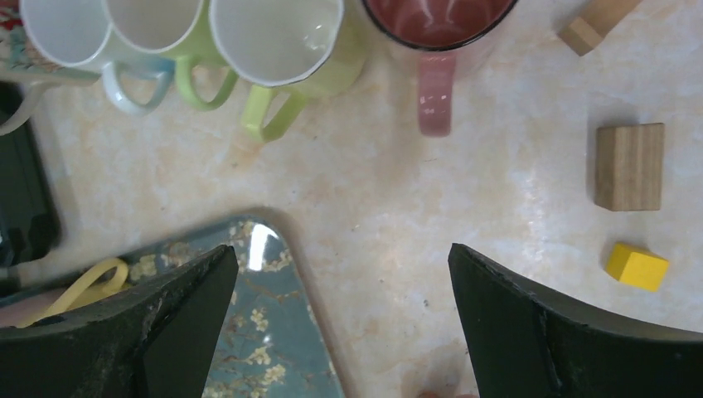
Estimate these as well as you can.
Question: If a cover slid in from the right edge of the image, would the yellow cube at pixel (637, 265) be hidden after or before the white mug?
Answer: before

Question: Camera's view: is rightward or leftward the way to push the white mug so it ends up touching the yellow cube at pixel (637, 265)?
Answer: rightward

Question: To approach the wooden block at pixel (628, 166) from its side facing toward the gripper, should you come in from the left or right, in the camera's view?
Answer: left

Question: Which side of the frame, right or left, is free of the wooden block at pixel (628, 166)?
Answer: left

